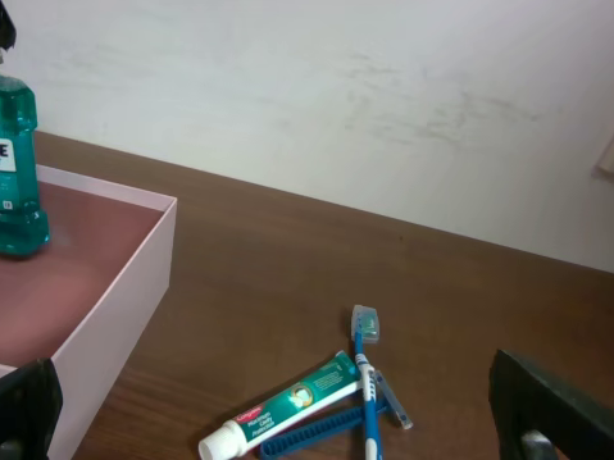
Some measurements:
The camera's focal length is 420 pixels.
Question: If the gripper moves to the left, does it get farther from the toothpaste tube?
[A] Yes
[B] No
Answer: A

Question: To move toward the toothpaste tube, should the gripper go up or down in the image?
[A] up
[B] down
Answer: B

